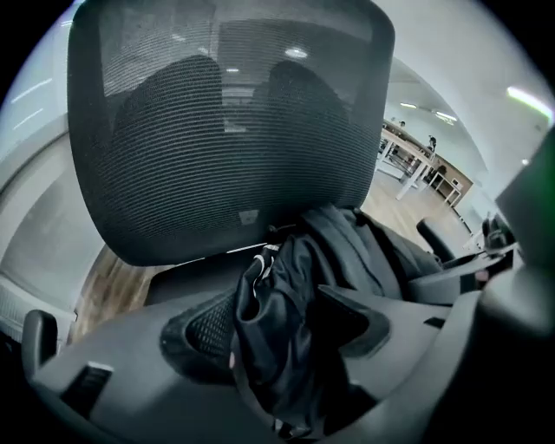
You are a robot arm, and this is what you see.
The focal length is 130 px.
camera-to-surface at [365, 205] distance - 1.257 m
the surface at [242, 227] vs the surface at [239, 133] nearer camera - the surface at [239, 133]
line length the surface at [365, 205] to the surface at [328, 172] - 1.392 m
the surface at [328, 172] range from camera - 0.179 m
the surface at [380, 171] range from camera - 2.174 m
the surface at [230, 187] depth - 0.149 m
